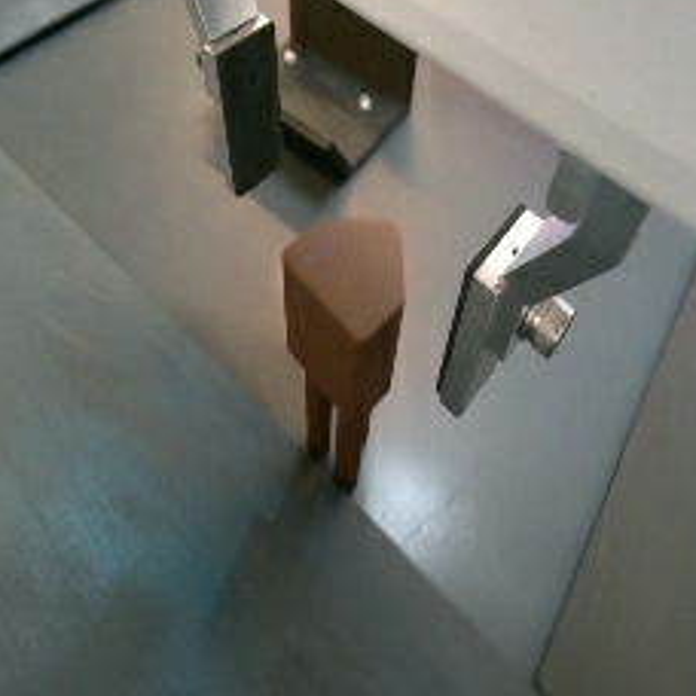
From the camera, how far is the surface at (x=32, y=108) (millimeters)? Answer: 357 mm.
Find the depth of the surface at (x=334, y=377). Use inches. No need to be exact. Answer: 7 in.
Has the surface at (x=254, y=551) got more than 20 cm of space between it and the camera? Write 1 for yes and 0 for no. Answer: 0
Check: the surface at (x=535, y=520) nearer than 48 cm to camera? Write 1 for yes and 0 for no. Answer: 1
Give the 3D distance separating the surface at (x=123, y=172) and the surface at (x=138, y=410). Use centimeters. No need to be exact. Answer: 20 cm.
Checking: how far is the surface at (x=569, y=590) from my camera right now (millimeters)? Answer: 216 mm.
